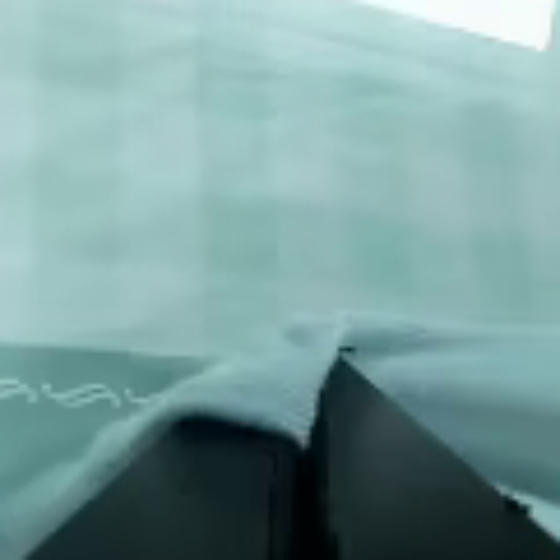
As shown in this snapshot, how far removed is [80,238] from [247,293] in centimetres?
8.0

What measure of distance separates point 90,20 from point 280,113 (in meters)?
0.101

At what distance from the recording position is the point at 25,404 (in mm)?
433

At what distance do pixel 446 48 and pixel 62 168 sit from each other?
9.56 inches

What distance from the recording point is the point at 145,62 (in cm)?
51.0

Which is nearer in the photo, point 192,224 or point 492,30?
point 192,224

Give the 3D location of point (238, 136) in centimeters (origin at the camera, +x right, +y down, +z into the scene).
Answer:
(-2.0, -6.8, 52.3)

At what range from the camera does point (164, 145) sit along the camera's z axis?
501 millimetres

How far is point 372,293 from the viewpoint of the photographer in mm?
535

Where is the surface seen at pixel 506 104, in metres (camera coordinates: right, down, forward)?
(0.128, -0.099, 0.621)

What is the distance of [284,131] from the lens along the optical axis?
1.763ft

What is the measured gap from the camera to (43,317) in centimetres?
44.8

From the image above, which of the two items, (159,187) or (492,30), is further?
(492,30)

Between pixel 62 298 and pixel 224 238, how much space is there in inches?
3.29

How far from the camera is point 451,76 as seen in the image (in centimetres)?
60.5

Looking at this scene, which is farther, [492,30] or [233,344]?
[492,30]

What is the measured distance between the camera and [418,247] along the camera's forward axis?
55.8 centimetres

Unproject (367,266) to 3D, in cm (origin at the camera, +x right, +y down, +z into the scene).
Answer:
(4.3, -0.7, 53.9)

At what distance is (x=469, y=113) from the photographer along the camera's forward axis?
1.981ft

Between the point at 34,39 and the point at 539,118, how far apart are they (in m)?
0.295

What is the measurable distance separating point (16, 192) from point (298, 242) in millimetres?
134
